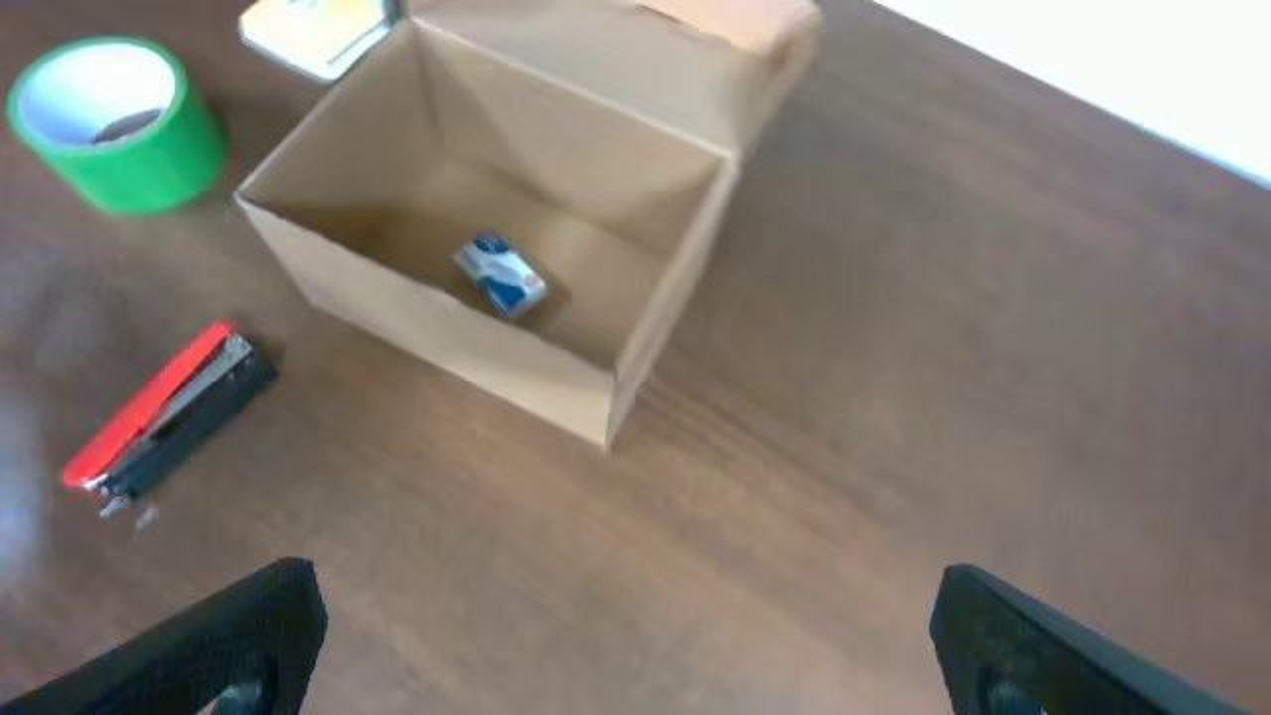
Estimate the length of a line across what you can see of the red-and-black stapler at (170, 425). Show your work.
True span ≈ 3.8 cm
Endpoints: (140, 391), (191, 449)
Apparent span = √((191 − 140)² + (449 − 391)²) = 77 px
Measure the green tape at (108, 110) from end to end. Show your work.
True span ≈ 9.0 cm
Endpoints: (66, 178), (180, 64)
Apparent span = √((180 − 66)² + (178 − 64)²) = 161 px
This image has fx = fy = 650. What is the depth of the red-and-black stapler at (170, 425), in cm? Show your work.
Depth = focal length × true span ÷ apparent span = 650 × 3.8 ÷ 77 = 32.1 cm
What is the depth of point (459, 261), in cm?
38.0
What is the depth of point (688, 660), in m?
0.313
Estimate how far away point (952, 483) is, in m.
0.364
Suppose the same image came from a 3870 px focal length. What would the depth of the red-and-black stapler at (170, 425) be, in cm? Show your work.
Depth = focal length × true span ÷ apparent span = 3870 × 3.8 ÷ 77 = 191.0 cm
